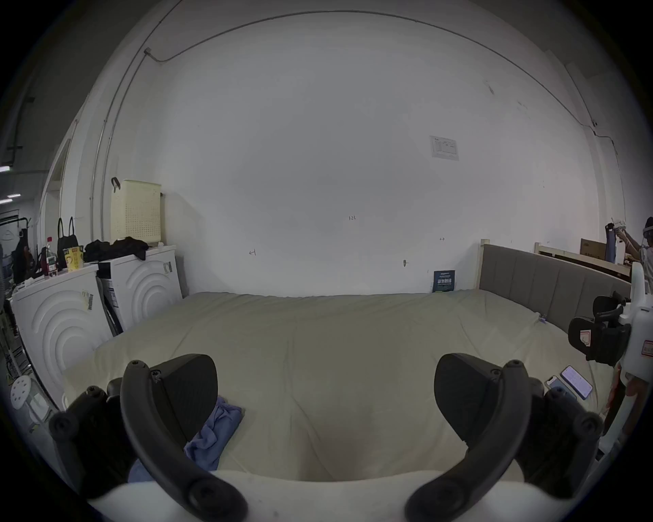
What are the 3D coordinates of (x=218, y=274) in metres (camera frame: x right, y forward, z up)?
(-0.784, 1.255, -0.094)

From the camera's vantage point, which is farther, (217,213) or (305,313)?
(217,213)

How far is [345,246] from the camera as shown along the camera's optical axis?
1179 mm

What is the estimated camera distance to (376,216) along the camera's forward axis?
1137 millimetres

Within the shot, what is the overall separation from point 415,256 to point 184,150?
1.91 metres

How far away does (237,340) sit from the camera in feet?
2.14

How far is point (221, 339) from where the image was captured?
0.65 meters

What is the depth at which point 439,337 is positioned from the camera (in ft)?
2.03

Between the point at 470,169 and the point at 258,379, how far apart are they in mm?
1679

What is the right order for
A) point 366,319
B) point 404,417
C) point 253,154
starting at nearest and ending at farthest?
point 404,417
point 366,319
point 253,154

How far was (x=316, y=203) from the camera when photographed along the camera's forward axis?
1140mm

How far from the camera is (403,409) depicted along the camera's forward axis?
1.145ft

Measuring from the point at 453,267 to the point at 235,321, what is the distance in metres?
1.38

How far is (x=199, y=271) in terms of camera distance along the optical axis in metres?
1.26

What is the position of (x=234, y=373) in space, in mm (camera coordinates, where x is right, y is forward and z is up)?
(-277, 477, -336)

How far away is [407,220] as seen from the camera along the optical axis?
1.13m

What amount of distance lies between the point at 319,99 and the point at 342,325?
138.2 cm

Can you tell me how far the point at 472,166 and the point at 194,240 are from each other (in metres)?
2.12

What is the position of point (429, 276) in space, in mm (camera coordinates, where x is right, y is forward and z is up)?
(696, 1188, -100)

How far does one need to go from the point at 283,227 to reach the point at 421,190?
0.91m

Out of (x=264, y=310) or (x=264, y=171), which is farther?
(x=264, y=171)

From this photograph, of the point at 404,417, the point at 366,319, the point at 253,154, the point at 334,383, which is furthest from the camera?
the point at 253,154

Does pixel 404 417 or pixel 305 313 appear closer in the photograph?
pixel 404 417
